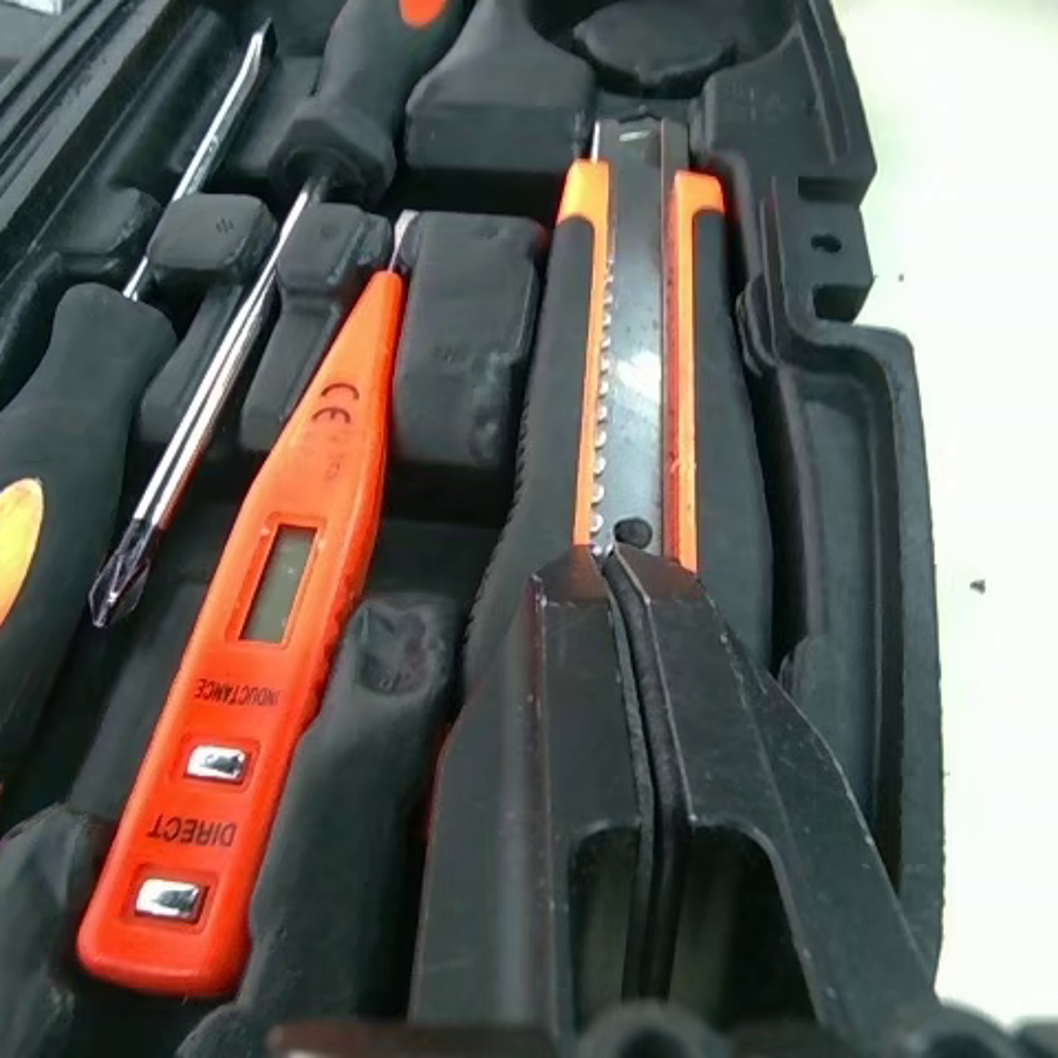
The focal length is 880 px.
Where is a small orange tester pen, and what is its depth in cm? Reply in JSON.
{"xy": [168, 913], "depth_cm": 8.8}
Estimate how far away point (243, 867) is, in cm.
9.1
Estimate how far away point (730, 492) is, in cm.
11.6
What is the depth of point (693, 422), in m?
0.122
